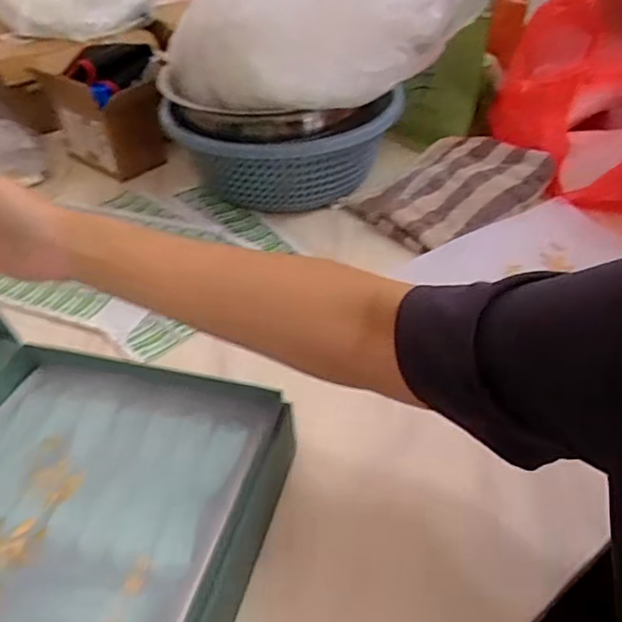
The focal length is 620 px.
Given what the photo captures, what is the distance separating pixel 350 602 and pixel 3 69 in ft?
3.035

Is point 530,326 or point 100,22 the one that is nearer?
point 530,326

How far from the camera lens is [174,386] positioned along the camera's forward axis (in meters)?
0.493

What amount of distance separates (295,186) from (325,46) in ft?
0.703

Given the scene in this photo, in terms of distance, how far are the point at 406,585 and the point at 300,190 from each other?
19.18 inches

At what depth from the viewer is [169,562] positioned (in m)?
0.391

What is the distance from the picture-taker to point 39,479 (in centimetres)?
44.1

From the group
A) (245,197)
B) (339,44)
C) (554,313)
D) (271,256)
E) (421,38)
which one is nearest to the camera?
(554,313)

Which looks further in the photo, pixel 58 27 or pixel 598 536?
pixel 58 27

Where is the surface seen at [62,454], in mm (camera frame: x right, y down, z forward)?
(-183, 106, 457)

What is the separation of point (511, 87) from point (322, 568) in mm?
670

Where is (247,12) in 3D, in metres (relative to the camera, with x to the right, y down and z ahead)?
(-0.058, -0.273, 0.567)

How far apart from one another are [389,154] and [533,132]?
0.707 ft

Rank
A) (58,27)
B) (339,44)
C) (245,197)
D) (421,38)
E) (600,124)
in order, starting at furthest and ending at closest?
(58,27), (600,124), (245,197), (421,38), (339,44)

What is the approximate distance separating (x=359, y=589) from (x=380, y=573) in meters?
0.020

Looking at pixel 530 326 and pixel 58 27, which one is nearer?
pixel 530 326

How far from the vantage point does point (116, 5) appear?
1053 mm

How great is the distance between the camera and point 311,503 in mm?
509

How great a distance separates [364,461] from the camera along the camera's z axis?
1.730 ft

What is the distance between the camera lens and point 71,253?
434 mm

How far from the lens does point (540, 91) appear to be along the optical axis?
0.828 m

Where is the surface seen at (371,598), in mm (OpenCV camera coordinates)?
(45, 212, 457)

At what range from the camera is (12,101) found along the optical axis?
1.020 meters
